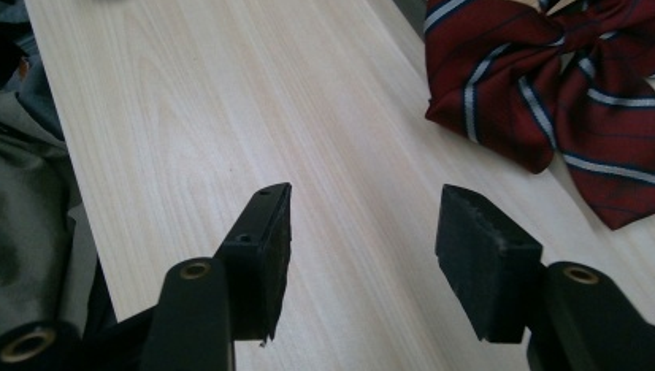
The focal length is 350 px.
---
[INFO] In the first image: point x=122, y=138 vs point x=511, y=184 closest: Point x=511, y=184.
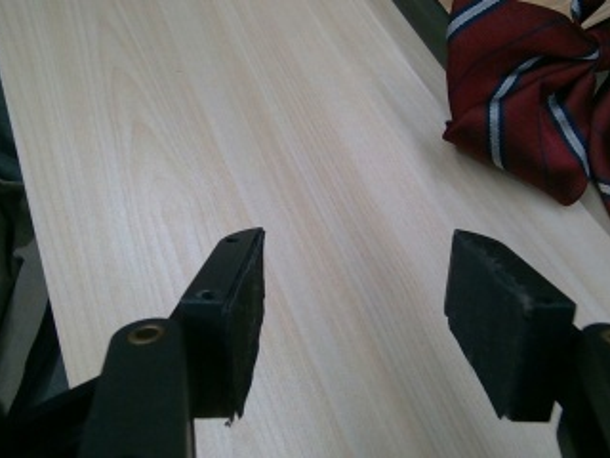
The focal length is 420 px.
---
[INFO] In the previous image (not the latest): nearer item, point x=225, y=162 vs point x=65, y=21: Point x=225, y=162.
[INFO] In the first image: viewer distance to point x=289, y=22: 21.7 centimetres.
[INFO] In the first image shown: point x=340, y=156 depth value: 19.4 centimetres.
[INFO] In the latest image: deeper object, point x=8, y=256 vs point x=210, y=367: Point x=8, y=256.
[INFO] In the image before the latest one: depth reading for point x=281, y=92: 20.8 centimetres.
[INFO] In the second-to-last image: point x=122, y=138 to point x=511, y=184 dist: 23.2 centimetres.
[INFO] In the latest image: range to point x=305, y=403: 17.5 centimetres.
